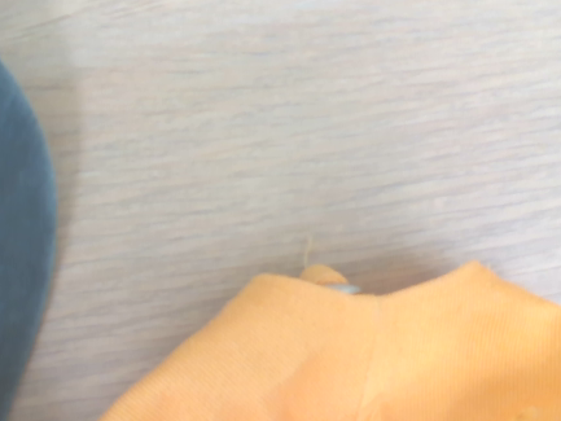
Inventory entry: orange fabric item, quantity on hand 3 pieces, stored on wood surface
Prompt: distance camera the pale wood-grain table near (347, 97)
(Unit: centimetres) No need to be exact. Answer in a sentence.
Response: The range from the camera to the pale wood-grain table near (347, 97) is 22 cm.

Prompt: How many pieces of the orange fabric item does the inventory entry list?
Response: 3 pieces

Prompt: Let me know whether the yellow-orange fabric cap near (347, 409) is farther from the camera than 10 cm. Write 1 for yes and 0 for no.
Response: 1

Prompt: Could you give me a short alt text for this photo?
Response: Orange fabric and a blue curved edge on pale wood

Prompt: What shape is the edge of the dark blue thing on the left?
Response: Its edge is a smooth, rounded curve.

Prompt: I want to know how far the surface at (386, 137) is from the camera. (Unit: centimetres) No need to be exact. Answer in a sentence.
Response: Relative to the camera, the surface at (386, 137) sits at a depth of 22 cm.

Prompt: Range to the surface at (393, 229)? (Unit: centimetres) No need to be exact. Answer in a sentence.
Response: Seen from the camera, the surface at (393, 229) lies at a depth of 22 cm.

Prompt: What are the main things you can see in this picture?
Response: orange fabric, a dark blue object, a pale wood-grain surface

